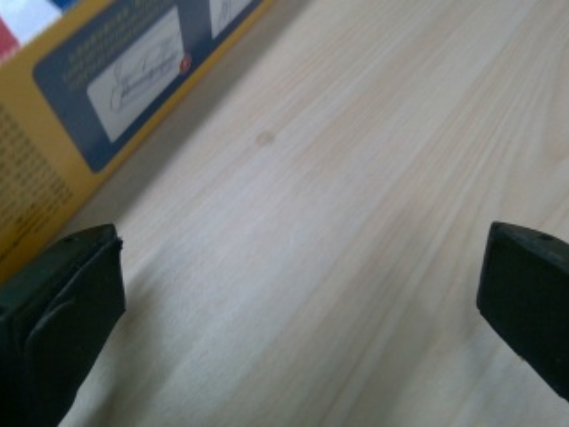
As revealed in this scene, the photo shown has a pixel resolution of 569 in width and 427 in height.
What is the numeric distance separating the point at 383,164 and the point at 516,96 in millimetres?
69

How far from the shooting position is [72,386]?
6.6 cm

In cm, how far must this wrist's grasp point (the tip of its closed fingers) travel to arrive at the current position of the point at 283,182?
2.3

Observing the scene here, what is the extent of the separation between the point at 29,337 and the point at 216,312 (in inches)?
2.22

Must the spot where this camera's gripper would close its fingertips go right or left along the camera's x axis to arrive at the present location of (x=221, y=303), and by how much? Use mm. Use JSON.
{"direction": "left", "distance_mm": 21}

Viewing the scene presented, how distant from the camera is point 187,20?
11.4 cm

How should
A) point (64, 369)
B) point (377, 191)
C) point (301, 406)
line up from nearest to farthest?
point (64, 369) → point (301, 406) → point (377, 191)

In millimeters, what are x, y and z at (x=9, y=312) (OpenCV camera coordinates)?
(-40, 14, 54)

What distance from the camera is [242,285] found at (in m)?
0.112

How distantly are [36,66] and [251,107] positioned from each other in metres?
0.074

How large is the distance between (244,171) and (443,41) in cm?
10.8

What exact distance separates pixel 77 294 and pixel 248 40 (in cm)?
12.3

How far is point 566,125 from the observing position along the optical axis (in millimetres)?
156

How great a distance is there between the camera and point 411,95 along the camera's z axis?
0.500ft

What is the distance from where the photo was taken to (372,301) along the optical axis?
0.115m

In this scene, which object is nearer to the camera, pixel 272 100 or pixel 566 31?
pixel 272 100

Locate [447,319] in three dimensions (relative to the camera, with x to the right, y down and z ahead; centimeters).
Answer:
(4.8, 3.1, 11.6)

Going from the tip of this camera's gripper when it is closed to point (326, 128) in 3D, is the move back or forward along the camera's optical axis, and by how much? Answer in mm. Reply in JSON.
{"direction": "forward", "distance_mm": 26}

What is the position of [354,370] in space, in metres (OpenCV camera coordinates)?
(0.019, 0.043, 0.106)

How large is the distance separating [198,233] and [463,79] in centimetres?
12.3

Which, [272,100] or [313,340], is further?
[272,100]

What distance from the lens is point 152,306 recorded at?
4.16 inches

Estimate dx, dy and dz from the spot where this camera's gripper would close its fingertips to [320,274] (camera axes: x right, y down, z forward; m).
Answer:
(0.008, 0.011, 0.003)

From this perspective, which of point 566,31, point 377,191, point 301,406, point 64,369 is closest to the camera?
point 64,369

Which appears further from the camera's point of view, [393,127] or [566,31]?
[566,31]

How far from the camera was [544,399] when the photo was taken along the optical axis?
11.0cm

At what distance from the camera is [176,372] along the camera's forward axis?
100mm
